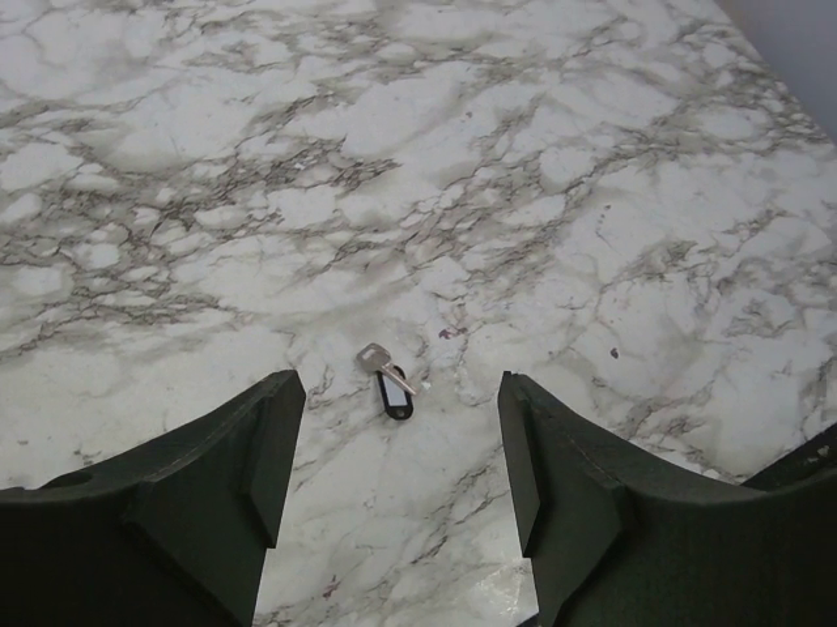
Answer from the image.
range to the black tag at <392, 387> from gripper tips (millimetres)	235
